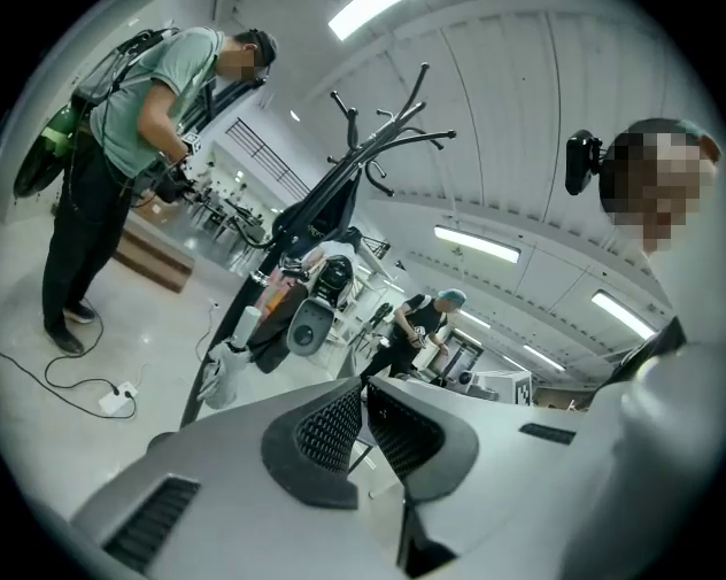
How far into the scene is the coat rack seen at (377, 146), counting from the camera? Roughly is fine. Spell it out.
=> thirty-eight centimetres
How far from pixel (213, 273) is the coat rack seen at (377, 146)? Roughly is fine. Spell it out.
=> two hundred eighty-six centimetres
Tell me the distance between the camera and pixel (269, 377). Roughly is fine. Spell it out.
=> one hundred forty-five centimetres
Quick one: depth of pixel (412, 222)? Roughly is fine. Spell it out.
=> three hundred centimetres
Is it more than 200 centimetres from the camera to pixel (240, 246)? (yes/no)
=> yes
